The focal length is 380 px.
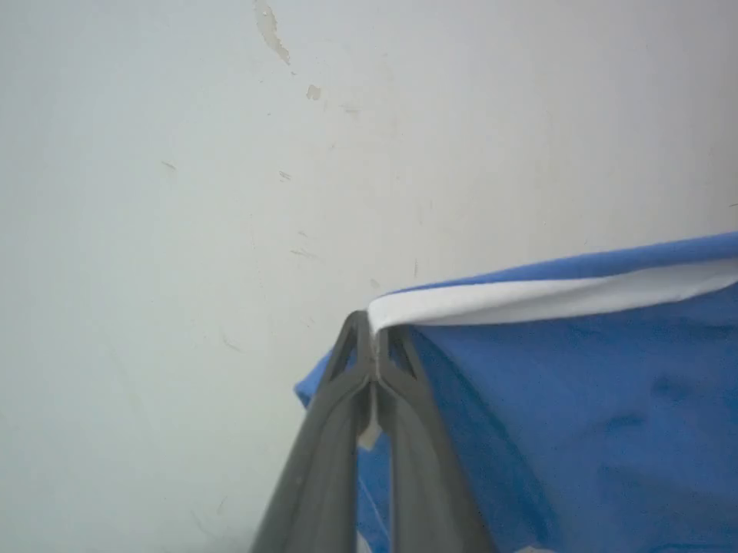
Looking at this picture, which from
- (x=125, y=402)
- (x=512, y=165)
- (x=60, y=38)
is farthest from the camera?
(x=512, y=165)

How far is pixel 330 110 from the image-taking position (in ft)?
1.51

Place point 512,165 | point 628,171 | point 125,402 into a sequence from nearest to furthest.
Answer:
point 125,402
point 512,165
point 628,171

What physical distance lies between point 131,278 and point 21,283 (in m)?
0.11

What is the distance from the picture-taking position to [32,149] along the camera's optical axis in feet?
1.28

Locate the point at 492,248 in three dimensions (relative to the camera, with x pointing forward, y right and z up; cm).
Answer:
(55.9, 18.5, 4.2)

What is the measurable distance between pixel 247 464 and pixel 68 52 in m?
0.53

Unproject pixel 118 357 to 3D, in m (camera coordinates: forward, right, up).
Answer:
(0.460, -0.304, -0.099)

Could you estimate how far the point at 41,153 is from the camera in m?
0.39

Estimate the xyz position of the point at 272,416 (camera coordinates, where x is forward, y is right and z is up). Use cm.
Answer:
(53.0, -13.6, -19.9)

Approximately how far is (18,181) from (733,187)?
43.39 inches

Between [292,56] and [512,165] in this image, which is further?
[512,165]

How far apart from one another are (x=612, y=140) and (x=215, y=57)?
1.873 ft

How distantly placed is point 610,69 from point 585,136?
0.10m

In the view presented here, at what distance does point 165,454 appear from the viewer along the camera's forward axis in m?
0.50

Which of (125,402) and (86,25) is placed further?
(125,402)

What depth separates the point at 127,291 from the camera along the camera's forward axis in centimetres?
44.5

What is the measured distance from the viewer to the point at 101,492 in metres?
0.49

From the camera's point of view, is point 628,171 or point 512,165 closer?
point 512,165

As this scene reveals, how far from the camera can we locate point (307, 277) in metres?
0.50

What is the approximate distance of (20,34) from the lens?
36.4 cm

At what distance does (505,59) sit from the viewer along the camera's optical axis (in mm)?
503

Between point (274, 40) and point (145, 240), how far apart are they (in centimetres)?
26.7
